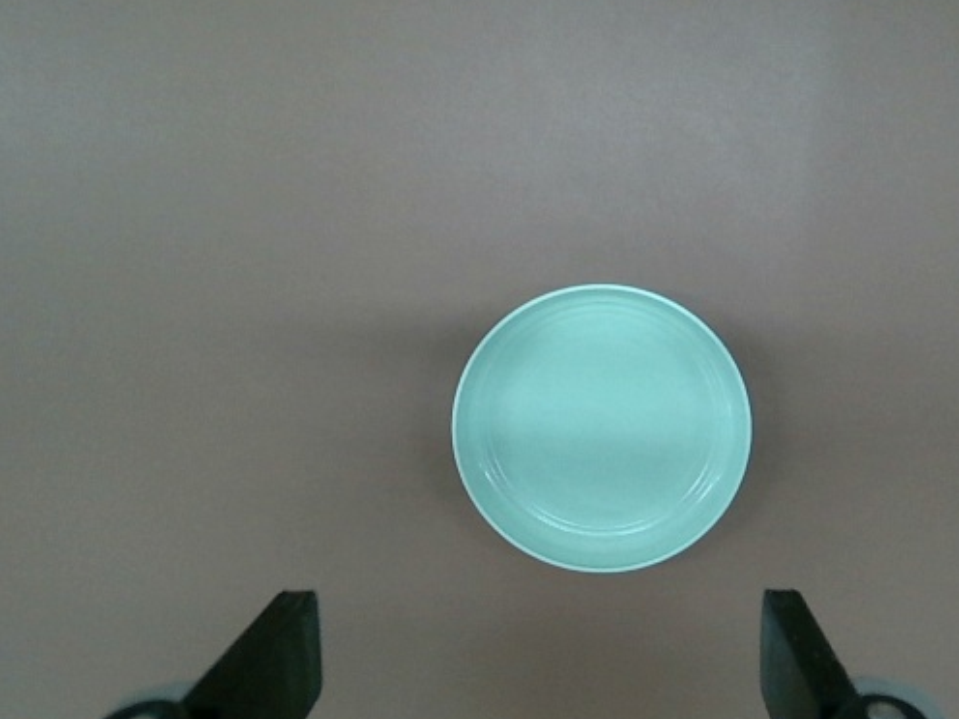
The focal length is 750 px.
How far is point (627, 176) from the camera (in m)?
0.49
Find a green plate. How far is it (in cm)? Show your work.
Location: (604, 416)
Endpoints: (498, 531), (705, 325)
Size in pixels = sqrt((705 - 498)^2 + (531 - 325)^2) = 292 px
Actual size ≈ 19.6 cm
Distance from the camera = focal length * actual size / size in pixels = 750 * 19.6 / 292 = 50.3 cm
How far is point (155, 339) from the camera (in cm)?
51.7
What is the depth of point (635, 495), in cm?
51.9
